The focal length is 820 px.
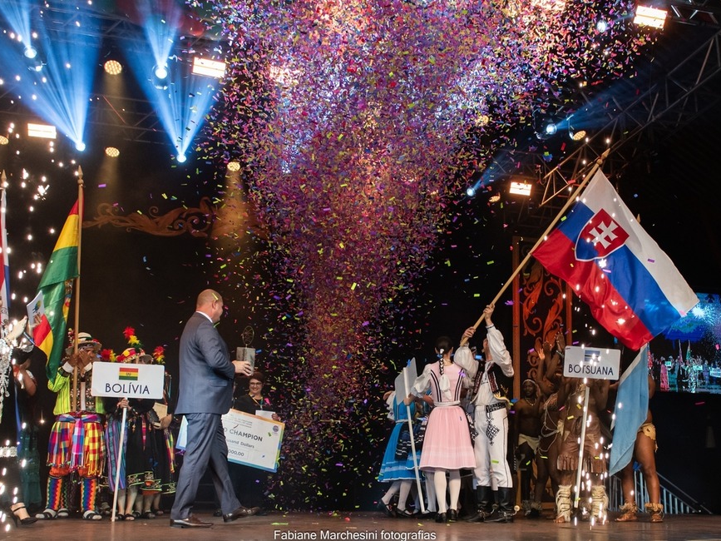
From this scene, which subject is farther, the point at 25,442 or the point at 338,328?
the point at 338,328

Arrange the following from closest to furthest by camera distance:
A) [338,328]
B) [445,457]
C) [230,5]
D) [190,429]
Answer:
1. [190,429]
2. [445,457]
3. [230,5]
4. [338,328]

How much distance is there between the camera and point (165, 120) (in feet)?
36.0

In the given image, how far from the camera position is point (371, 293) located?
11290 millimetres

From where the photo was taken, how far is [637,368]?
8.06m

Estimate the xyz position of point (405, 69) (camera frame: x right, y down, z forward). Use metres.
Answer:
(0.55, -2.46, 10.10)

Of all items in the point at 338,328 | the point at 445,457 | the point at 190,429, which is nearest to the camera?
the point at 190,429

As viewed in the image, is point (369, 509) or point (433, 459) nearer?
point (433, 459)

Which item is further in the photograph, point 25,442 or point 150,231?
point 150,231

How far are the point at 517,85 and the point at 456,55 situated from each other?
0.85 metres

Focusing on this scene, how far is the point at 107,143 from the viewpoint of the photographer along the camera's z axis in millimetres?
11274

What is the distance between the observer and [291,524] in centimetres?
688

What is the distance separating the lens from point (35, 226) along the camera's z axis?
11.0 meters

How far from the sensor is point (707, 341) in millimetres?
13608

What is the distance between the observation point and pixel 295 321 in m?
11.3

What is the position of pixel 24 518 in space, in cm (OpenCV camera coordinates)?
(-257, 189, 627)

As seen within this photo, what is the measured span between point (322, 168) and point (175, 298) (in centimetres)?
277

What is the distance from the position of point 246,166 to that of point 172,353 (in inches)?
110

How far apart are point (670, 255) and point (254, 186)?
22.5ft

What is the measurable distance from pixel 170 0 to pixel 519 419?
6.25 m

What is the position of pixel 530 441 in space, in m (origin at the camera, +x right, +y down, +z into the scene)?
(1.98, 1.99, 9.58)

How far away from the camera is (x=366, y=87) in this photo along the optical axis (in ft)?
33.5

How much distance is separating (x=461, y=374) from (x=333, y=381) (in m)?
3.70
